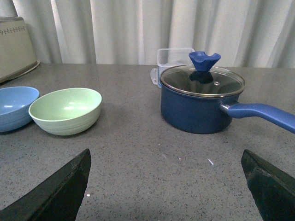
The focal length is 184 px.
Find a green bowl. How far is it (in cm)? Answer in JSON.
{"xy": [67, 111], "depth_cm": 41.9}
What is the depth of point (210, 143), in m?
0.345
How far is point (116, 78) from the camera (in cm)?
64.2
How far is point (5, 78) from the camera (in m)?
0.603
